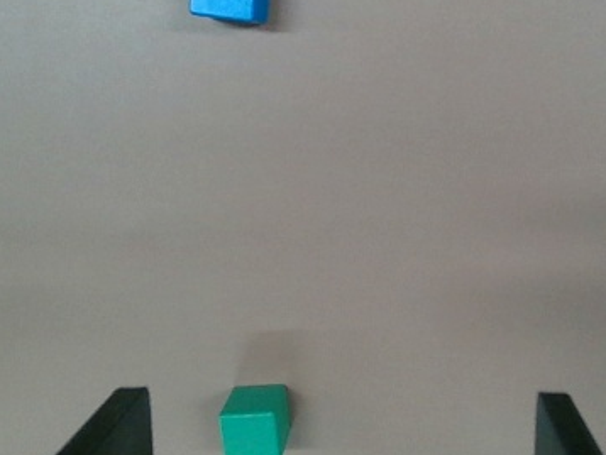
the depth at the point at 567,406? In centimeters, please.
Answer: 14
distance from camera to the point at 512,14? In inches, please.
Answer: 20
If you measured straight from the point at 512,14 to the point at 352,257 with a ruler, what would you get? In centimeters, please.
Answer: 25
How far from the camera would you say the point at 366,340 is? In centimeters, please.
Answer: 60
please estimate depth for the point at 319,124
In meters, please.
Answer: 0.56
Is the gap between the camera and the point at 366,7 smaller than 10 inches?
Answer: no
